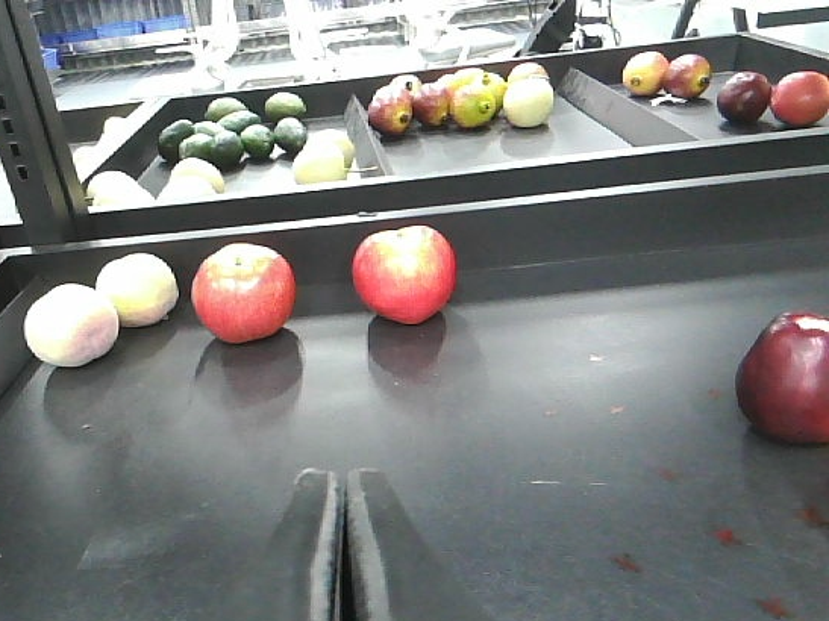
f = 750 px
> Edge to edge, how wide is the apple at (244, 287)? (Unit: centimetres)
Approximately 9.7 centimetres
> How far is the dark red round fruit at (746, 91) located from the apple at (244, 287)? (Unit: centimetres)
Approximately 89.5 centimetres
